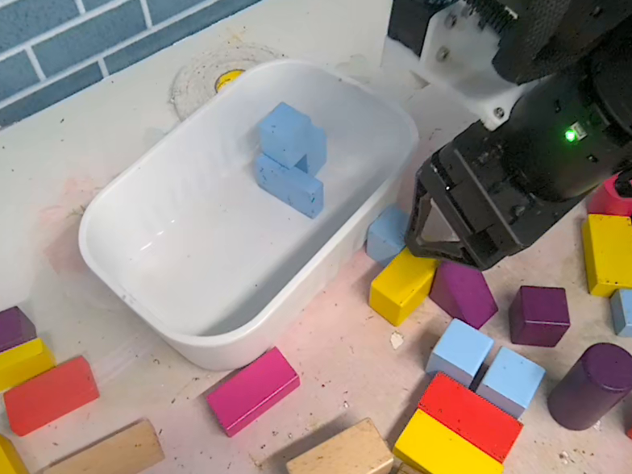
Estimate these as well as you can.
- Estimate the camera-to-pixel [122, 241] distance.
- 41.2cm
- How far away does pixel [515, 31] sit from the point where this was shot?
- 21.1cm
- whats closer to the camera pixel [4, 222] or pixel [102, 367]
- Pixel [102, 367]
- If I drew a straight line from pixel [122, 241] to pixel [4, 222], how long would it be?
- 13.7cm
